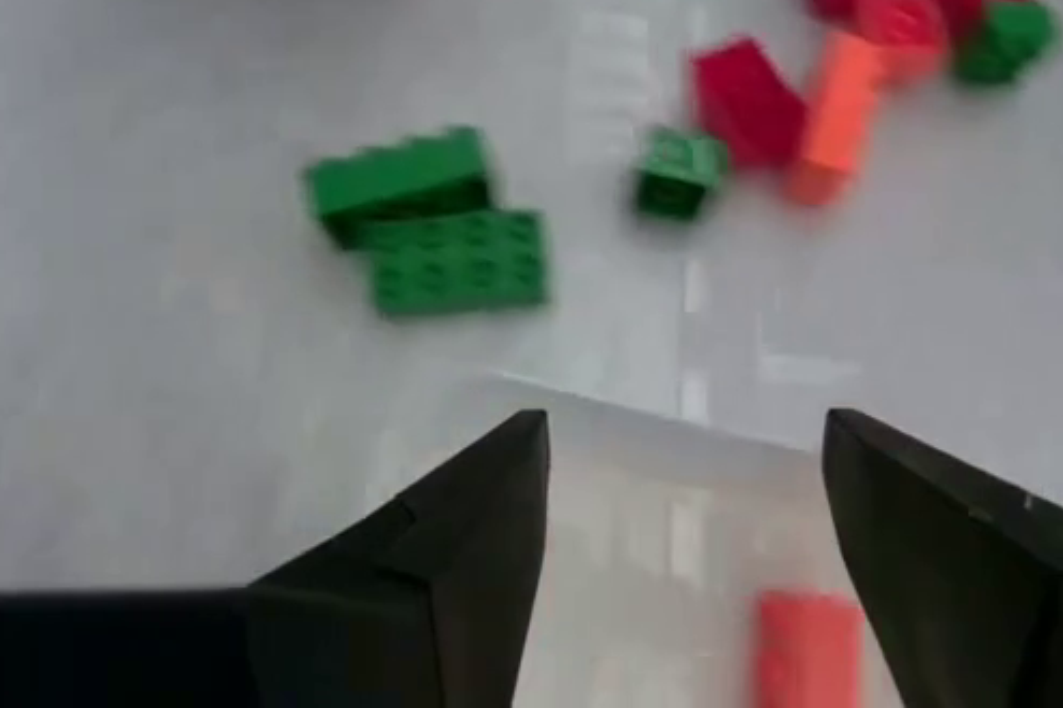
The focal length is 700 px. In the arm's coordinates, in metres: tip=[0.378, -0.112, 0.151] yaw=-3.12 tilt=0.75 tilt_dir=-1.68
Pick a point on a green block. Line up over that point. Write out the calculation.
Green block: at (455, 263)
Going straight down, the gripper lands at: (604, 533)
Offset right in the picture ≈ -0.057 m
Offset up in the picture ≈ 0.090 m
Picture right, in the arm's axes = (cos(yaw), sin(yaw)) = (cos(-3.12), sin(-3.12)) = (-1.000, -0.022)
Picture up, in the arm's axes = (-sin(yaw), cos(yaw)) = (0.022, -1.000)
Move = offset right · picture right + offset up · picture up = -0.057 · (-1.000, -0.022) + 0.090 · (0.022, -1.000) = (0.059, -0.089) m
Target = tip + move = (0.378, -0.112) + (0.059, -0.089) = (0.437, -0.201) m
Distance to move = √(0.059² + (-0.089)²) = 0.107 m
Lined up to begin with (within 0.02 m)? 0.107 ≥ 0.02, so no
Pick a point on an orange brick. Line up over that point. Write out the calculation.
Orange brick: at (898, 11)
Going straight down, the gripper lands at: (604, 533)
Offset right in the picture ≈ 0.124 m
Offset up in the picture ≈ 0.219 m
Picture right, in the arm's axes = (cos(yaw), sin(yaw)) = (cos(-3.12), sin(-3.12)) = (-1.000, -0.022)
Picture up, in the arm's axes = (-sin(yaw), cos(yaw)) = (0.022, -1.000)
Move = offset right · picture right + offset up · picture up = 0.124 · (-1.000, -0.022) + 0.219 · (0.022, -1.000) = (-0.119, -0.222) m
Target = tip + move = (0.378, -0.112) + (-0.119, -0.222) = (0.259, -0.334) m
Distance to move = √((-0.119)² + (-0.222)²) = 0.252 m
Lined up to begin with (within 0.02 m)? 0.252 ≥ 0.02, so no
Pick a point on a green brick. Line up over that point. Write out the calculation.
Green brick: at (683, 168)
Going straight down, the gripper lands at: (604, 533)
Offset right in the picture ≈ 0.025 m
Offset up in the picture ≈ 0.127 m
Picture right, in the arm's axes = (cos(yaw), sin(yaw)) = (cos(-3.12), sin(-3.12)) = (-1.000, -0.022)
Picture up, in the arm's axes = (-sin(yaw), cos(yaw)) = (0.022, -1.000)
Move = offset right · picture right + offset up · picture up = 0.025 · (-1.000, -0.022) + 0.127 · (0.022, -1.000) = (-0.022, -0.128) m
Target = tip + move = (0.378, -0.112) + (-0.022, -0.128) = (0.356, -0.240) m
Distance to move = √((-0.022)² + (-0.128)²) = 0.130 m
Lined up to begin with (within 0.02 m)? 0.130 ≥ 0.02, so no
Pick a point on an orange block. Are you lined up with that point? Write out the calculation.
Orange block: at (851, 63)
Going straight down, the gripper lands at: (604, 533)
Offset right in the picture ≈ 0.095 m
Offset up in the picture ≈ 0.181 m
Picture right, in the arm's axes = (cos(yaw), sin(yaw)) = (cos(-3.12), sin(-3.12)) = (-1.000, -0.022)
Picture up, in the arm's axes = (-sin(yaw), cos(yaw)) = (0.022, -1.000)
Move = offset right · picture right + offset up · picture up = 0.095 · (-1.000, -0.022) + 0.181 · (0.022, -1.000) = (-0.091, -0.183) m
Target = tip + move = (0.378, -0.112) + (-0.091, -0.183) = (0.287, -0.295) m
Distance to move = √((-0.091)² + (-0.183)²) = 0.204 m
Lined up (within 0.02 m)? 0.204 ≥ 0.02, so no
